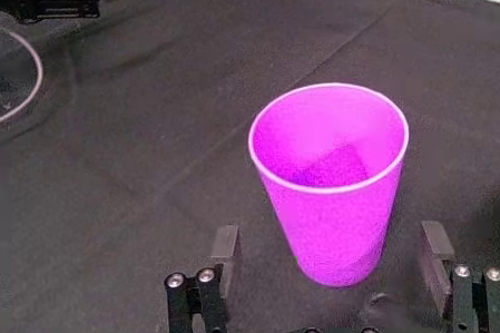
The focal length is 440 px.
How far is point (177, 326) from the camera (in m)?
0.139
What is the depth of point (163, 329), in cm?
20.2
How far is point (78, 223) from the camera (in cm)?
25.5
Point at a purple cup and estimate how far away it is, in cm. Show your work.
Pixel: (327, 143)
Edges: (298, 263), (342, 83)
Size in pixels = √((342 - 298)² + (263 - 83)²) = 185 px
Actual size ≈ 8.7 cm
Depth = focal length × actual size / size in pixels = 440 × 8.7 / 185 = 20.7 cm
